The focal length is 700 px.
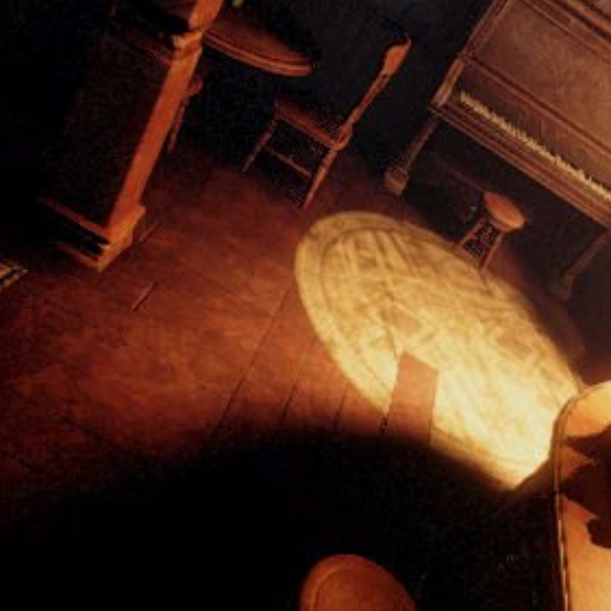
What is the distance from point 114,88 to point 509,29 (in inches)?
142

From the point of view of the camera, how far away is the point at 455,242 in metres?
5.58

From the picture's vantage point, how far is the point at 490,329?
475 centimetres

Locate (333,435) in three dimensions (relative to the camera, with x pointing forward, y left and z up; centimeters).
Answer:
(329, -15, -62)

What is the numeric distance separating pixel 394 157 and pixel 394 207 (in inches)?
28.0

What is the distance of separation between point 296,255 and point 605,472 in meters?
2.40

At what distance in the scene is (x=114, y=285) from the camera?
334 centimetres

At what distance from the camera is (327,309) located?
3.99m

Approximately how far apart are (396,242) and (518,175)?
1580 millimetres

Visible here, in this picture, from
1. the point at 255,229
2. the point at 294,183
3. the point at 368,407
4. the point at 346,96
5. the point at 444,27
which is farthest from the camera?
the point at 346,96

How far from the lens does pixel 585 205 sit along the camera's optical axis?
212 inches

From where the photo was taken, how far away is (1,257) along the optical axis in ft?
10.2

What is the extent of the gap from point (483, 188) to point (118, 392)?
412cm

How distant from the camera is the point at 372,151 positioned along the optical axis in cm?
612

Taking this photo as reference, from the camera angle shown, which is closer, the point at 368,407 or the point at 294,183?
the point at 368,407

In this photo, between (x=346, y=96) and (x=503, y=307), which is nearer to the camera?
(x=503, y=307)

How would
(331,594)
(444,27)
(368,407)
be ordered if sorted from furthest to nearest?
(444,27), (368,407), (331,594)

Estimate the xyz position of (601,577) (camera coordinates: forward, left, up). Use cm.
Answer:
(189, -85, -77)

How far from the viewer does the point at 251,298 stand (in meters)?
3.76

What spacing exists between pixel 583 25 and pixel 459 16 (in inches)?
44.2

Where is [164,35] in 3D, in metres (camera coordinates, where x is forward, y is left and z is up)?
(2.76, 0.53, 1.03)

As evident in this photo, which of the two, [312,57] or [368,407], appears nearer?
[368,407]

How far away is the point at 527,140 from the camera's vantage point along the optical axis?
5.39 m
